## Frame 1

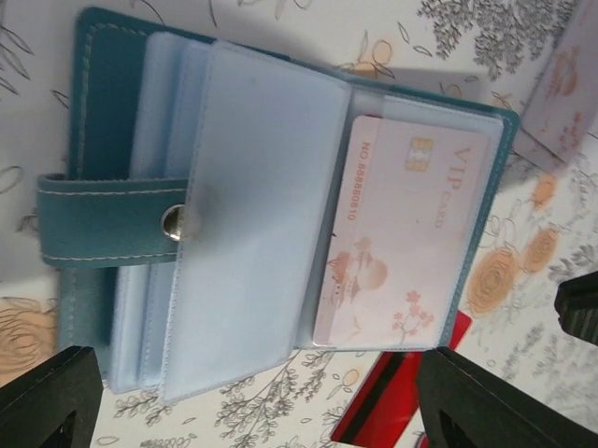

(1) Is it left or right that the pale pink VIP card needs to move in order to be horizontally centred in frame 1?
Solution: left
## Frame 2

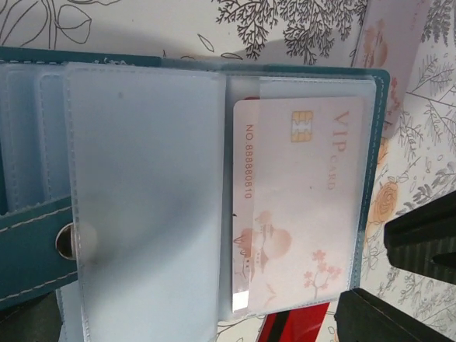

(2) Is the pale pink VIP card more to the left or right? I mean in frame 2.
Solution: right
